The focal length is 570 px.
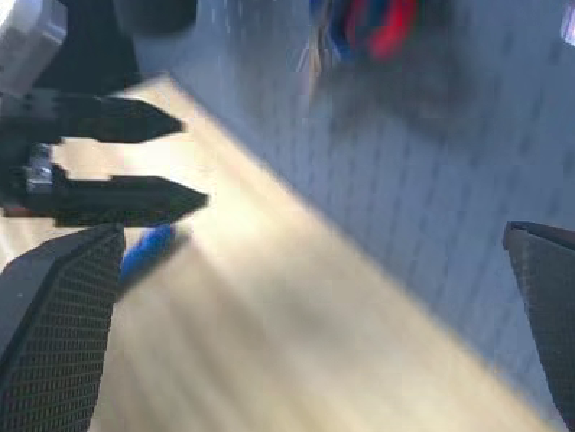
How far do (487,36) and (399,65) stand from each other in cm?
6.8

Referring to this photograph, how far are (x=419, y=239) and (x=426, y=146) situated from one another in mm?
76

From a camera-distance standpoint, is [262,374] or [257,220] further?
[257,220]

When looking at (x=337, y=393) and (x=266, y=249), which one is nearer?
(x=337, y=393)

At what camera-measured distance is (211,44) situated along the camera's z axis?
53.2 centimetres

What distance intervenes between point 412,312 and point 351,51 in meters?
0.197

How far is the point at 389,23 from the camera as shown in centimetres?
28.3

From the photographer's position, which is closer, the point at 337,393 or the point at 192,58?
the point at 337,393

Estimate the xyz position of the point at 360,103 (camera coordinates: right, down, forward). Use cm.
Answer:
(5.0, -7.8, 38.7)

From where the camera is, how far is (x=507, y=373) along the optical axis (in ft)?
1.250

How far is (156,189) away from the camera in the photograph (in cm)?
30.2

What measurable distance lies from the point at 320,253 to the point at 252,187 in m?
0.098

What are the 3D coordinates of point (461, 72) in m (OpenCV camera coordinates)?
(0.092, -0.076, 0.298)

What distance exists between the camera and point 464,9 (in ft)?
0.906

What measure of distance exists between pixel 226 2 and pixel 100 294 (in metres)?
0.426

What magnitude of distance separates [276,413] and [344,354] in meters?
0.062

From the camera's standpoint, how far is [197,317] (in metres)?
0.413

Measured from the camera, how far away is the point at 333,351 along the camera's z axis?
0.393 metres

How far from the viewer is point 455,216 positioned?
361 millimetres

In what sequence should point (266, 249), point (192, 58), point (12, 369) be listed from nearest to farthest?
point (12, 369) → point (266, 249) → point (192, 58)

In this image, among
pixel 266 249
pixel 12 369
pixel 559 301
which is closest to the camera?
pixel 12 369

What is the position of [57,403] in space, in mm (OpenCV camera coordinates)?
(-30, 25, 73)

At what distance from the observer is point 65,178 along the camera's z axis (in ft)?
0.952
